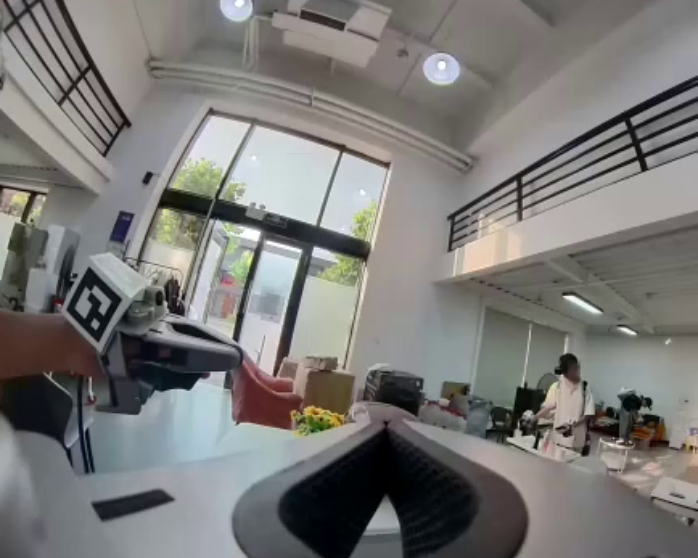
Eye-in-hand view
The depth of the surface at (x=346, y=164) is four hundred thirty-eight centimetres.
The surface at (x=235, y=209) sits three hundred seventy-five centimetres from the camera.
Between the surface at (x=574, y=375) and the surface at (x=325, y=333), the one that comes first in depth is the surface at (x=574, y=375).
